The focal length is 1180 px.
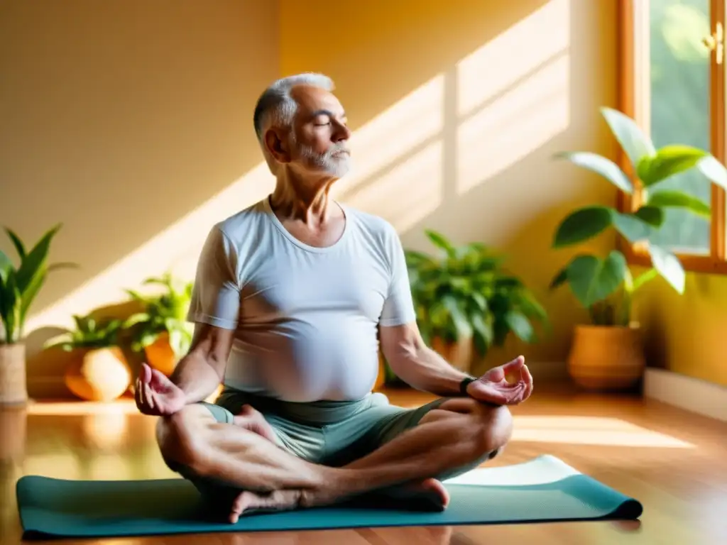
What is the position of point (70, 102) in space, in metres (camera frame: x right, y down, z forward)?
(-1.43, -0.83, 5.73)

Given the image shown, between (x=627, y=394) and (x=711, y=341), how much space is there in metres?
0.64

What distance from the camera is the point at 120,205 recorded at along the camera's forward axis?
5797 millimetres

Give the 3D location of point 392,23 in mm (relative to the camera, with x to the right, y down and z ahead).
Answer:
(149, -1256, 5941)

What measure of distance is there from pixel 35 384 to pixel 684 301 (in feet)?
10.3

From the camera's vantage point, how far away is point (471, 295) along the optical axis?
5656 millimetres

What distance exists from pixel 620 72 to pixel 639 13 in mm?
316

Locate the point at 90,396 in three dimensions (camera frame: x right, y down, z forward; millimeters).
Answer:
(-1282, 582, 5527)

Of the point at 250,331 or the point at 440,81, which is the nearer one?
the point at 250,331

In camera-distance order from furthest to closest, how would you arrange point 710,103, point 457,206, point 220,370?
1. point 457,206
2. point 710,103
3. point 220,370

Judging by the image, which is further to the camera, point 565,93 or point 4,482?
point 565,93

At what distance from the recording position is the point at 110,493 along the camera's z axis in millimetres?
3307

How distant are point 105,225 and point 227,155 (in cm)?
69

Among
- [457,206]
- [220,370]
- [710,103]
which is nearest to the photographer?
[220,370]

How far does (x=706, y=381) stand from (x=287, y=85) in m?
2.67

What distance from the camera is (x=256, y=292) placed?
3.12 m

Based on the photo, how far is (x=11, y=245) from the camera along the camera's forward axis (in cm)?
575

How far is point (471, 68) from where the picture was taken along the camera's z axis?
599 centimetres

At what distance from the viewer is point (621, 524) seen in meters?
2.94

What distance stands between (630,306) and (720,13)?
1.47 m

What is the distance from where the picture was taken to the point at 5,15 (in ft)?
18.6

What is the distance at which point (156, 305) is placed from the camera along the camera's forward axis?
5688mm

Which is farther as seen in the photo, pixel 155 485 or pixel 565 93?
pixel 565 93
